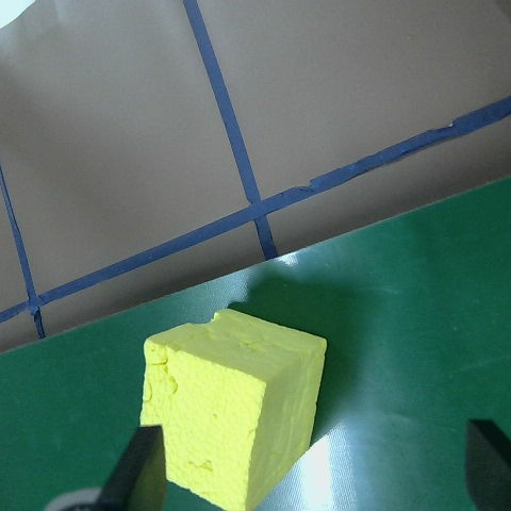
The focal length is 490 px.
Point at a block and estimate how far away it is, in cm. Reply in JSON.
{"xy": [236, 421], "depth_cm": 20.3}
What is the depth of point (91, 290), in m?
0.408
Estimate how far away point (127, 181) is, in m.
0.382
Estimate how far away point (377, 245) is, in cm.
22.3
